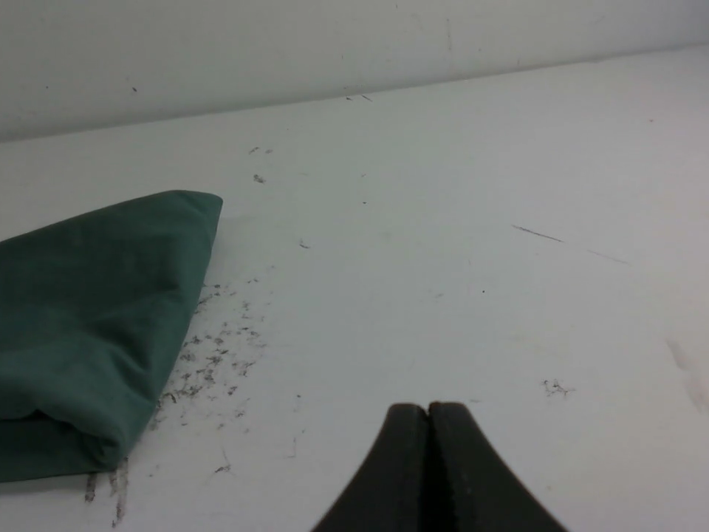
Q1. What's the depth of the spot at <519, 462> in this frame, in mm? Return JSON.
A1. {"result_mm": 288}

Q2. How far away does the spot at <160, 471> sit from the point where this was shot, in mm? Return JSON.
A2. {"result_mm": 318}

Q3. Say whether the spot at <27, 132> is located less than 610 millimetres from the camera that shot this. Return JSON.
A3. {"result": false}

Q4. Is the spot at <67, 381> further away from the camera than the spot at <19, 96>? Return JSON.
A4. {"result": false}

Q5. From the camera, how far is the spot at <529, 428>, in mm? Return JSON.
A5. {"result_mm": 304}

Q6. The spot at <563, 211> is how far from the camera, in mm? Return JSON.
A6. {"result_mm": 475}

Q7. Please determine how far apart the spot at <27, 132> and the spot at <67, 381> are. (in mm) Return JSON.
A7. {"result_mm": 543}

